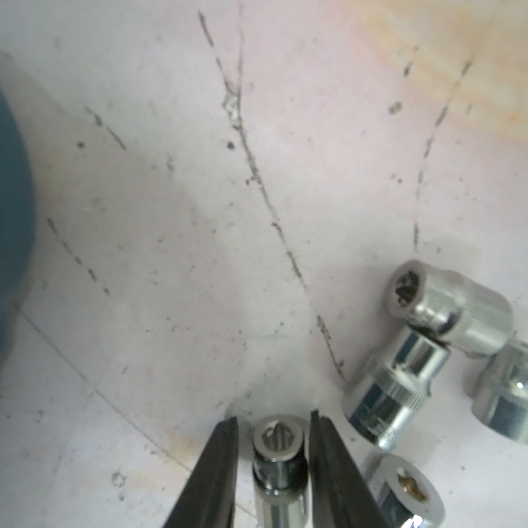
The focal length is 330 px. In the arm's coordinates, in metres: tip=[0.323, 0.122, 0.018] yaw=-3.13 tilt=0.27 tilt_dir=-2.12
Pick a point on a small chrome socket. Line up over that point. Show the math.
Small chrome socket: at (280, 477)
Spot straight below the gripper: (271, 439)
Offset right in the picture ≈ 0.001 m
Offset up in the picture ≈ -0.003 m
Picture right, in the arm's axes = (cos(yaw), sin(yaw)) = (cos(-3.13), sin(-3.13)) = (-1.000, -0.012)
Picture up, in the arm's axes = (-sin(yaw), cos(yaw)) = (0.012, -1.000)
Move = offset right * picture right + offset up * picture up = 0.001 * (-1.000, -0.012) + (-0.003) * (0.012, -1.000) = (-0.001, 0.003) m
Goal = tip + move = (0.323, 0.122) + (-0.001, 0.003) = (0.322, 0.125) m
Length of the move = sqrt((-0.001)^2 + 0.003^2) = 0.003 m
Already lined up (within 0.02 m)? 0.003 < 0.02, so yes
